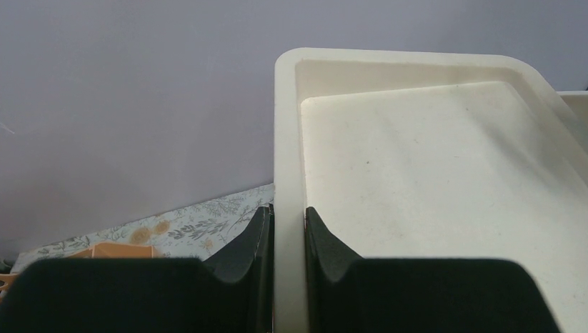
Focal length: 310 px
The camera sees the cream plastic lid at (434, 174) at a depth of 185 mm.
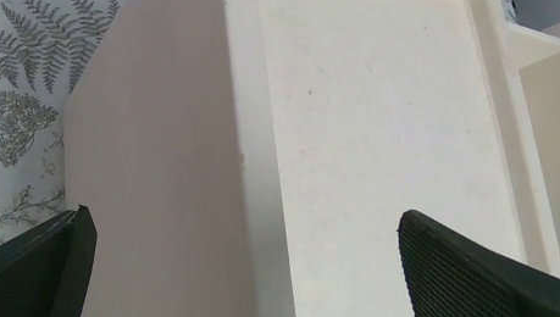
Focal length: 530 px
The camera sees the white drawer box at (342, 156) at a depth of 223 mm.
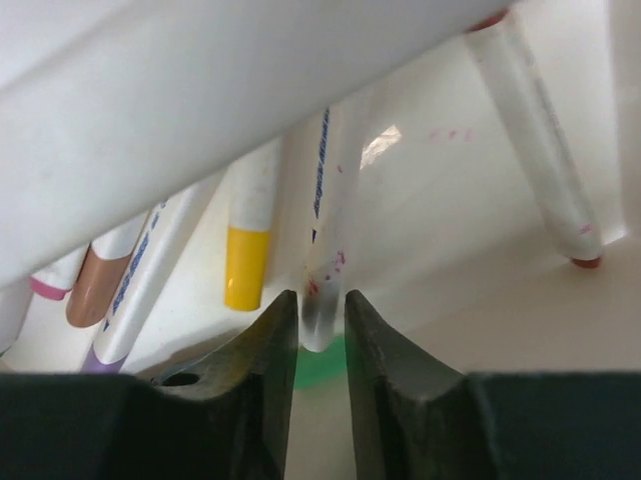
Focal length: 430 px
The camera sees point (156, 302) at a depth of 155 mm.
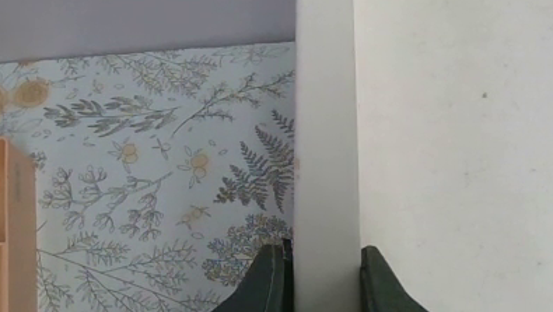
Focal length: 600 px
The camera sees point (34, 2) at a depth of 473 mm.
